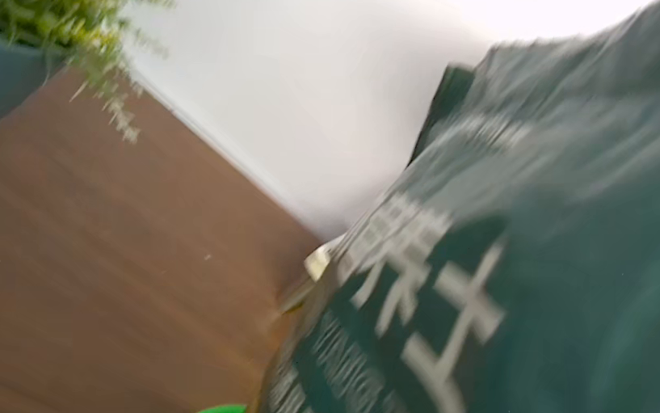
The range from the camera to the spot at pixel (399, 332) is 5.0 inches.
The range from the camera to the spot at pixel (117, 293) is 16.2 inches.
The range from the camera to the spot at pixel (439, 42) is 23.6 inches.
The range from the camera to the spot at pixel (514, 263) is 4.1 inches.
The range from the camera to the spot at pixel (151, 229) is 18.8 inches.
The range from the camera to the spot at pixel (319, 102) is 25.1 inches.
The spot at pixel (439, 42) lies at a distance from the spot at pixel (514, 263) of about 21.1 inches.
